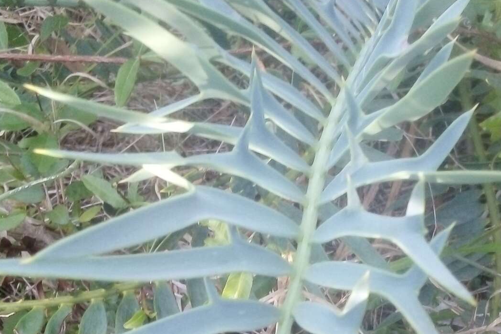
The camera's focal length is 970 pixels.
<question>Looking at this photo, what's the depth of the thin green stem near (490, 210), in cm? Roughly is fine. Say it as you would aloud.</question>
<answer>Sixty centimetres</answer>
